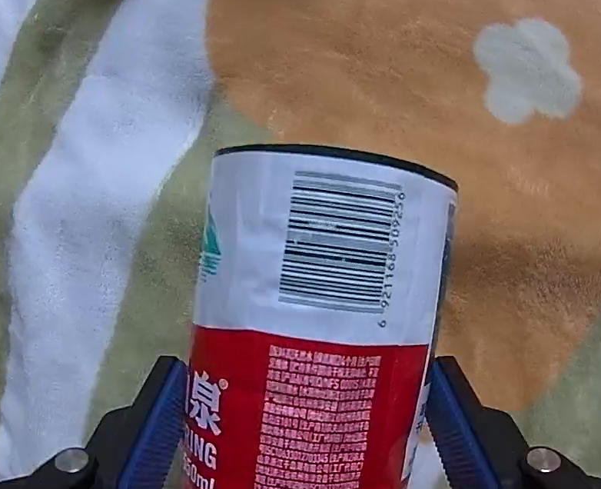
What is the depth value of the flowered blanket seen at column 571, row 28?
A: 0.143 meters
B: 0.065 meters
-> A
how far away is the point at column 187, row 197 from the camera in this shot
A: 0.171 meters
B: 0.280 meters
-> A
Answer this for the image: the point at column 194, row 450 closer to the camera than the point at column 553, row 407?
A: Yes
B: No
-> A
Along the viewing direction, how far away is the point at column 258, row 314?
A: 0.083 meters
B: 0.009 meters
C: 0.019 meters
D: 0.039 meters
-> A
depth of the point at column 588, row 60 relative to the point at column 258, row 160, how much more
A: 0.036 meters
B: 0.056 meters
-> B
